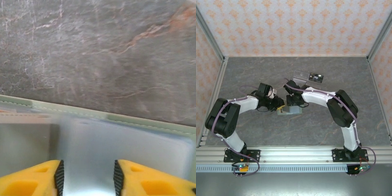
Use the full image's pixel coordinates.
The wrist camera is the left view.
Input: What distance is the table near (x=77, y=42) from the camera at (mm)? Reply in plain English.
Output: In this image, the depth of the table near (x=77, y=42) is roughly 100 mm.
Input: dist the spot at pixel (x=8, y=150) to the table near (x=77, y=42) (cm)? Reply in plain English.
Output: A straight line from the spot at pixel (x=8, y=150) to the table near (x=77, y=42) would be 6.7 cm long.
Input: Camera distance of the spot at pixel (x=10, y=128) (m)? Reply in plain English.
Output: From where the picture was taken, the spot at pixel (x=10, y=128) is about 0.092 m away.
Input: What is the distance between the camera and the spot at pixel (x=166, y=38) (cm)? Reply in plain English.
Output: The distance from the camera to the spot at pixel (x=166, y=38) is 9.4 cm.
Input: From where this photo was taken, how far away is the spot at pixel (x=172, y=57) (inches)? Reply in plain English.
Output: Relative to the camera, the spot at pixel (x=172, y=57) sits at a depth of 3.7 in.
